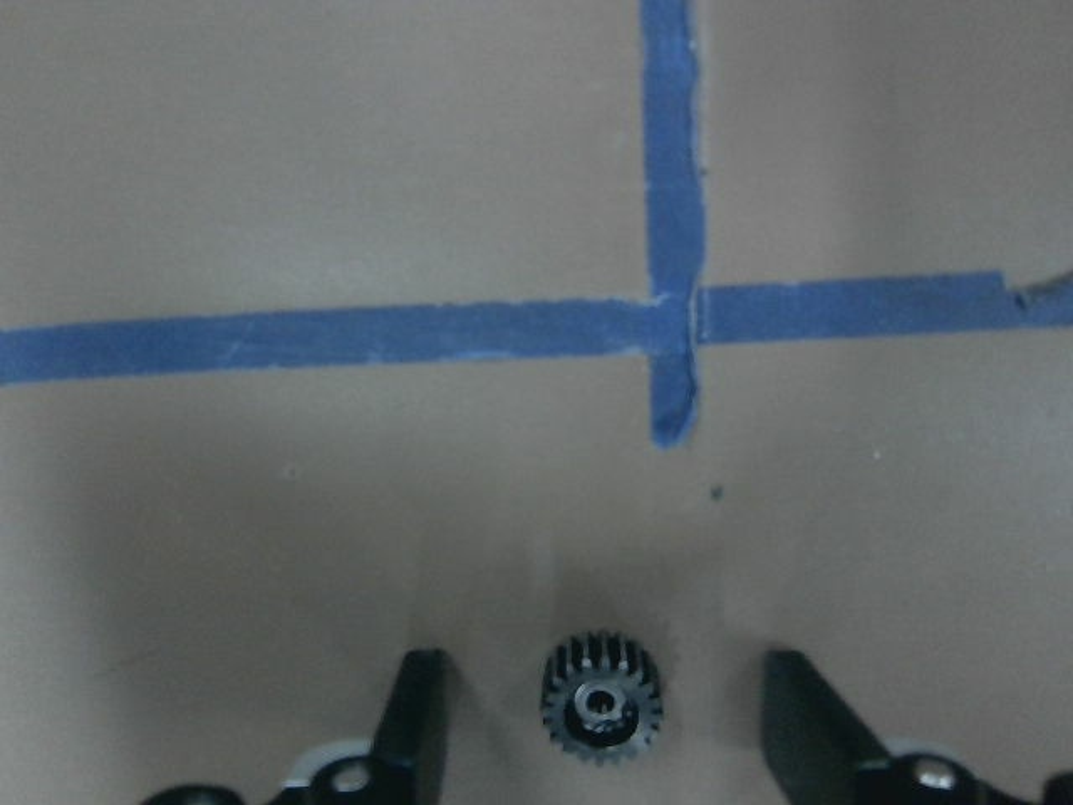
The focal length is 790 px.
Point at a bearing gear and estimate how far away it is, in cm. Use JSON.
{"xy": [601, 705], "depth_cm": 15.1}
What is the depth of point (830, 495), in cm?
14.3
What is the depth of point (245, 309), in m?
0.136
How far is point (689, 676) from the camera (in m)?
0.155
